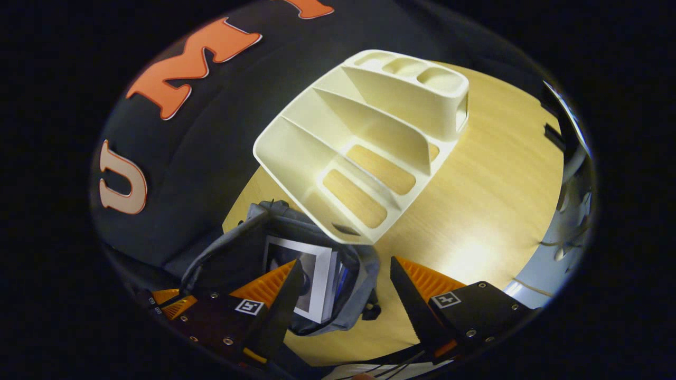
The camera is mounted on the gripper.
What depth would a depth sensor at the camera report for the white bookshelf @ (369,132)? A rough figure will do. Approximately 285 millimetres.
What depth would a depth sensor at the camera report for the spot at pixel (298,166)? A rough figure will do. Approximately 335 millimetres.
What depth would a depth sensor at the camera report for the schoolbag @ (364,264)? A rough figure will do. Approximately 226 millimetres.
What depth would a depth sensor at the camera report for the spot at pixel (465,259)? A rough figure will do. Approximately 190 millimetres.
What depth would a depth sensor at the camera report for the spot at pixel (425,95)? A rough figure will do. Approximately 186 millimetres.
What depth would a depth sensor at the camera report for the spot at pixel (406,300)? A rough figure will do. Approximately 90 millimetres.
